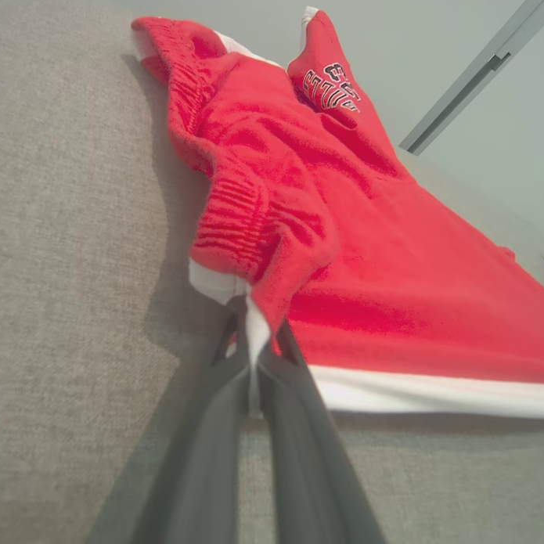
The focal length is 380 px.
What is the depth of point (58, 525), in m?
0.088
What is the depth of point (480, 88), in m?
0.758
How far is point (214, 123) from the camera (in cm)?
18.7
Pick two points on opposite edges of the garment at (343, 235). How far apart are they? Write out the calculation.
Physical size ≈ 28.0 cm
Edge pixels: (136, 20), (515, 415)
Apparent size = √((515 − 136)² + (415 − 20)²) = 547 px
